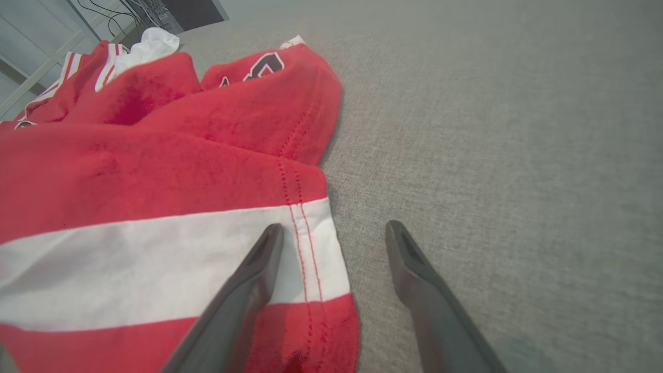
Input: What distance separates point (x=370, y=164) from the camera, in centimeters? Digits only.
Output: 11.6
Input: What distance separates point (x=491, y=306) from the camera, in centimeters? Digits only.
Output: 7.6
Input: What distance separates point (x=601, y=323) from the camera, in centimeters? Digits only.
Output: 6.5
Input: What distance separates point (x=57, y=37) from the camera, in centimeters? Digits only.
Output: 161.7
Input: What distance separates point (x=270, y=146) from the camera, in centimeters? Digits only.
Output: 11.7
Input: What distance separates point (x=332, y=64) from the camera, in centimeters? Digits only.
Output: 16.6
